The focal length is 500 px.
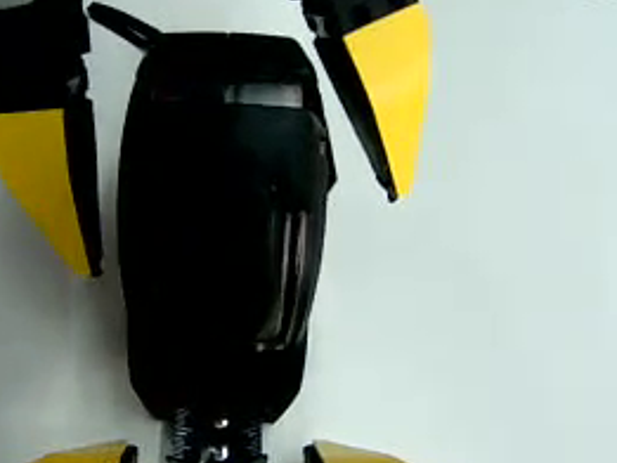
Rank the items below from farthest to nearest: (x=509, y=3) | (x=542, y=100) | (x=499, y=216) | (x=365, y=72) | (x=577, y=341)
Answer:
(x=509, y=3) > (x=542, y=100) > (x=499, y=216) > (x=577, y=341) > (x=365, y=72)

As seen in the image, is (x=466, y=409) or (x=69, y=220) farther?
(x=466, y=409)

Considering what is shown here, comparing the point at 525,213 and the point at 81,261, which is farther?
the point at 525,213

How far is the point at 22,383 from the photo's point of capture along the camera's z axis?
0.423ft

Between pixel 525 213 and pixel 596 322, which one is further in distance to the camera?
pixel 525 213

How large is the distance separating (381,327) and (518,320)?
0.181 feet

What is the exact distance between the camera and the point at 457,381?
0.506ft

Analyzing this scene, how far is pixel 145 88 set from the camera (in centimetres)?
9.9

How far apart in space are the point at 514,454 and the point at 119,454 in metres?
0.118

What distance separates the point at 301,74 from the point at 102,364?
0.102 m

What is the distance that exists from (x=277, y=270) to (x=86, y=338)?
8.0 cm

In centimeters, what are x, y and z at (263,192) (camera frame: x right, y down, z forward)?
(-0.9, -0.7, 9.6)

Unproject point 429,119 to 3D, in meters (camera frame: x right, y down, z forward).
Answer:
(0.061, -0.054, 0.241)

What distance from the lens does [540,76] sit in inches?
11.61

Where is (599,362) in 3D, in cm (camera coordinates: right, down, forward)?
(11.4, 5.0, 16.6)

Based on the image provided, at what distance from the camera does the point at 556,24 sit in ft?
1.200

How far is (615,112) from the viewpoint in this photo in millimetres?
288

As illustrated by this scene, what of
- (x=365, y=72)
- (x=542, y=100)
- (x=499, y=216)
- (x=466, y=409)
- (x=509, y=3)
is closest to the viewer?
(x=365, y=72)

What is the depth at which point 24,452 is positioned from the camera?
0.381 feet

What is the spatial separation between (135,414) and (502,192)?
0.573 ft

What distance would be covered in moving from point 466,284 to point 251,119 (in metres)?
0.117

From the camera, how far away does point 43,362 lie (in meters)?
0.135

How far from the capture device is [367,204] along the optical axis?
19.8 centimetres
